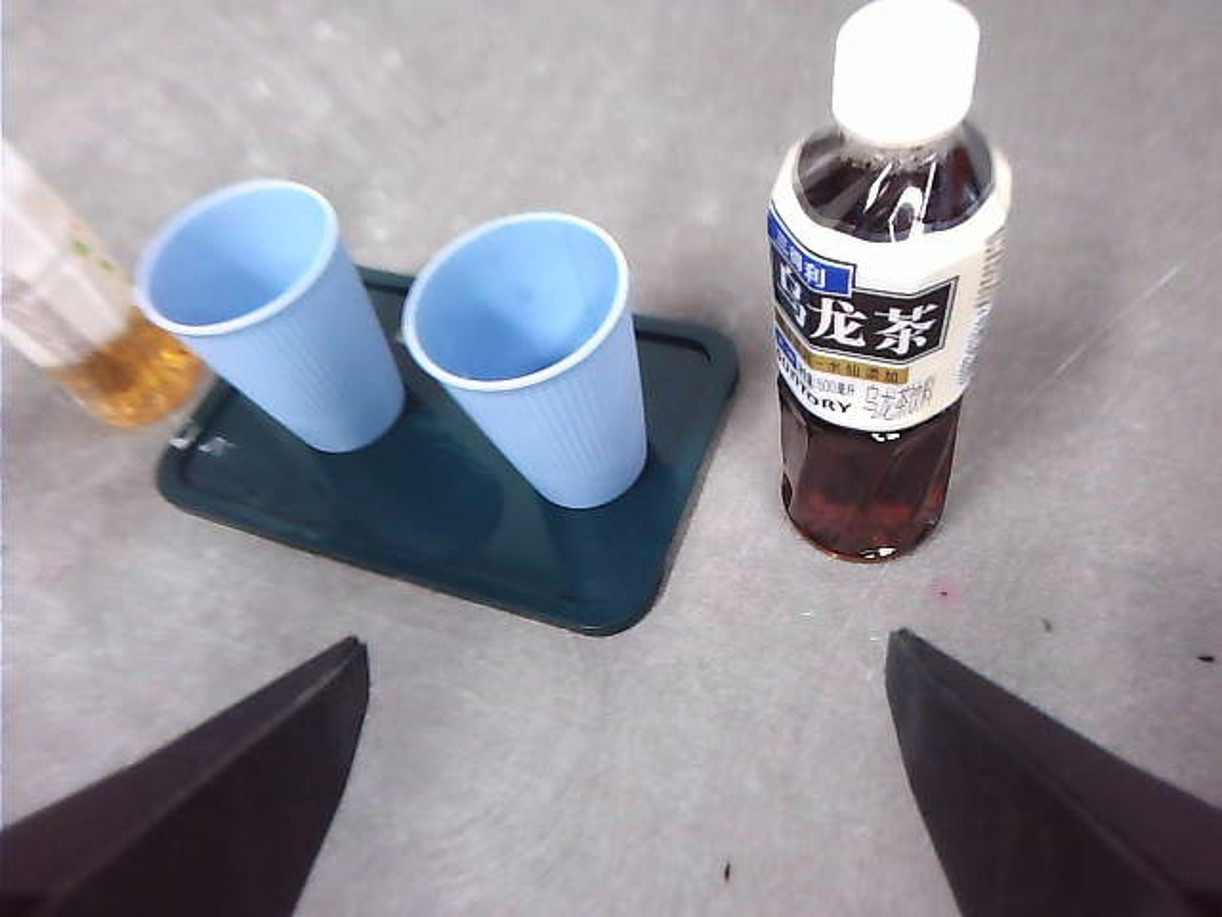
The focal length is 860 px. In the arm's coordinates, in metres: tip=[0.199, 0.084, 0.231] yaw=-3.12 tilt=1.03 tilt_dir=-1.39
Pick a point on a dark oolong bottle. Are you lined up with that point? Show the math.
Dark oolong bottle: pixel (883, 306)
Where the gripper would land if lowered straight down: (777, 911)
Gap right in the picture ≈ 0.052 m
Gap up in the picture ≈ 0.112 m
Picture right, in the arm's axes = (cos(yaw), sin(yaw)) = (cos(-3.12), sin(-3.12)) = (-1.000, -0.022)
Picture up, in the arm's axes = (-sin(yaw), cos(yaw)) = (0.022, -1.000)
Move = gap right × picture right + gap up × picture up = 0.052 × (-1.000, -0.022) + 0.112 × (0.022, -1.000) = (-0.050, -0.113) m
Target = tip + move = (0.199, 0.084) + (-0.050, -0.113) = (0.149, -0.029) m
Length of the move = √((-0.050)² + (-0.113)²) = 0.124 m
Lined up (within 0.02 m)? 0.124 ≥ 0.02, so no
